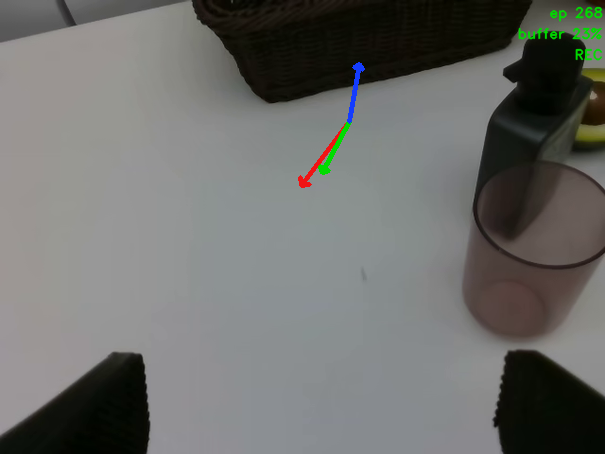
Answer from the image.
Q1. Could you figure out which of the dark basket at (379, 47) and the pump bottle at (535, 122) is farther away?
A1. the dark basket

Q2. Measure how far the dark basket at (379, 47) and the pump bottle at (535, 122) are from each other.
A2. 0.185 m

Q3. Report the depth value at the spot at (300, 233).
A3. 0.422 m

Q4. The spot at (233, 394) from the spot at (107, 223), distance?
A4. 0.172 m

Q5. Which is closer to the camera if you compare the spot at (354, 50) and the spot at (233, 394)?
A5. the spot at (233, 394)

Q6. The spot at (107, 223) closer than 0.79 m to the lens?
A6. yes

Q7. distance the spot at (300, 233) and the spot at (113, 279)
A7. 0.137 m

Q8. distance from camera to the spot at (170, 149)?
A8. 0.480 m

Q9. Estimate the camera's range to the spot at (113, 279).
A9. 0.409 m

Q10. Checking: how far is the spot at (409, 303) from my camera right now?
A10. 0.382 m

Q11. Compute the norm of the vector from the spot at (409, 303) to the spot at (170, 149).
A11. 0.235 m

